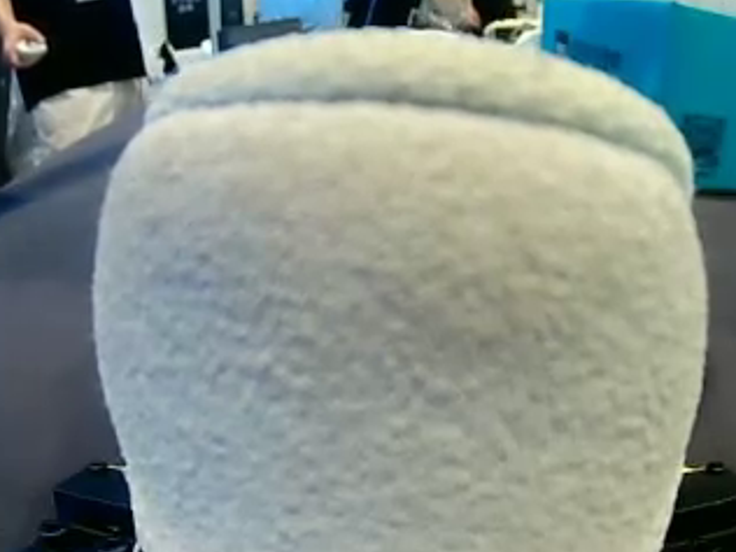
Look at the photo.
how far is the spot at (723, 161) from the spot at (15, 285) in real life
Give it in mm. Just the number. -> 502
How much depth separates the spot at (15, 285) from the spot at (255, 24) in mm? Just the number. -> 2238
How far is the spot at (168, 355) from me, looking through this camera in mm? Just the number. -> 46
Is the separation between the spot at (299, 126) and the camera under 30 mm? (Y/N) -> N.
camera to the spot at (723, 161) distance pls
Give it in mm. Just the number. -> 294
